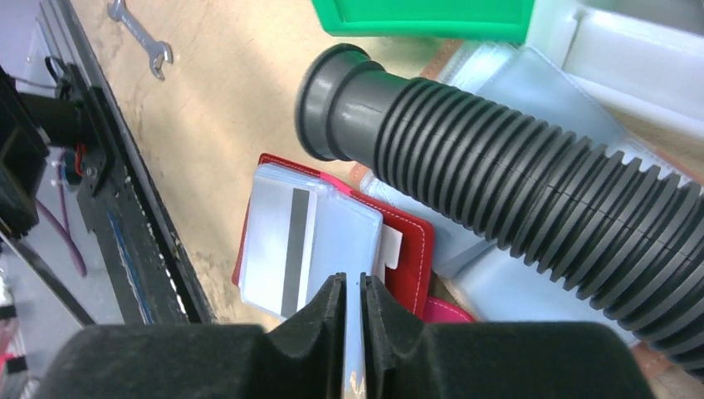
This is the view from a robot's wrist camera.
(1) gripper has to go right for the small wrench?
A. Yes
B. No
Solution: B. No
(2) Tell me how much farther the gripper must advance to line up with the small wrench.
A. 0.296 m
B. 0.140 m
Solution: A. 0.296 m
